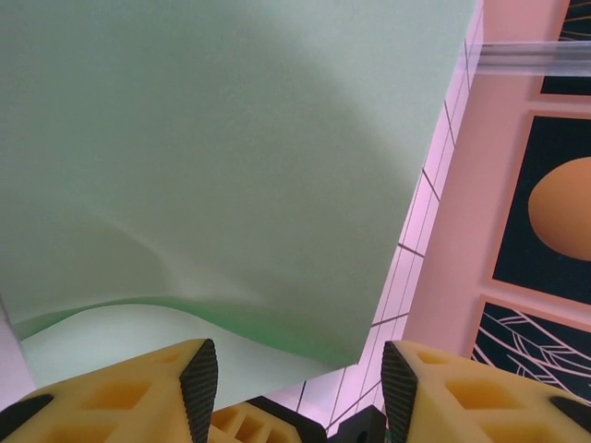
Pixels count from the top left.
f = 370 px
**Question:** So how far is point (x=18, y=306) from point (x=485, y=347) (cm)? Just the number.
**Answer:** 68.8

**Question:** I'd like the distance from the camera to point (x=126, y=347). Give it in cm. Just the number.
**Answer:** 12.4

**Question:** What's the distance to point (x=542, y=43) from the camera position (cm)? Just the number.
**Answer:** 63.7

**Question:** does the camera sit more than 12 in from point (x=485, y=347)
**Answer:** Yes.

